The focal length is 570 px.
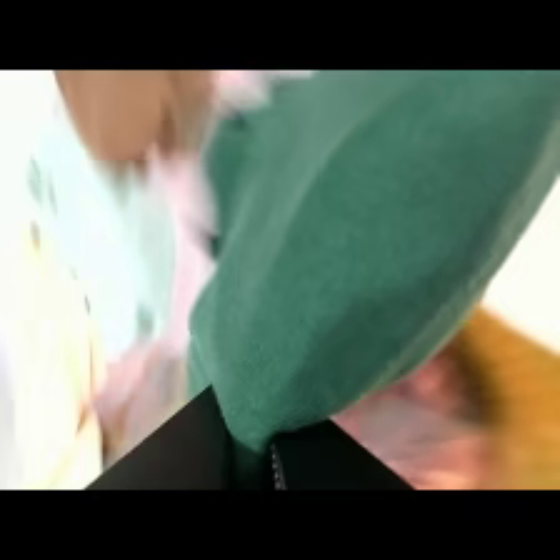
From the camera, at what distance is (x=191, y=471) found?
0.130 meters

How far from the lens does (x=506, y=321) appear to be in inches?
11.21

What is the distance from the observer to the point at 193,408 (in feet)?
0.525

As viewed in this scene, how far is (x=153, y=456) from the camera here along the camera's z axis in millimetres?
134

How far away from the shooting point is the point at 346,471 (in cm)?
12.9

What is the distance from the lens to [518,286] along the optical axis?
28.2 centimetres

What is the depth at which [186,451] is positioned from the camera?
13.6cm

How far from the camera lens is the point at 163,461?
13.1cm
